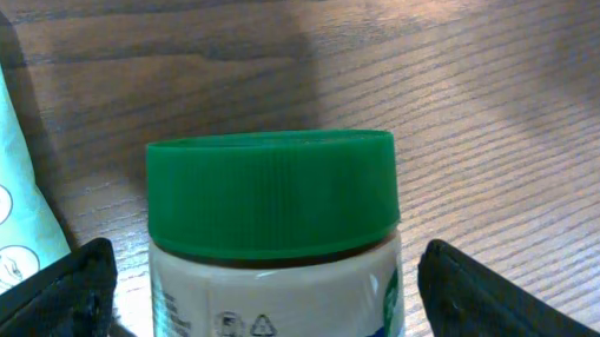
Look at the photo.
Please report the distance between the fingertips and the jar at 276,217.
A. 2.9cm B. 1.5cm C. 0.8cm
A
